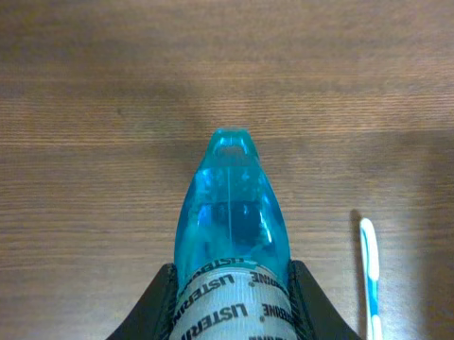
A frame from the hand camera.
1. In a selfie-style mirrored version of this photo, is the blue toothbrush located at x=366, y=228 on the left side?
yes
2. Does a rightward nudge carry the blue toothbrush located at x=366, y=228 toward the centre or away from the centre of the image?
away from the centre
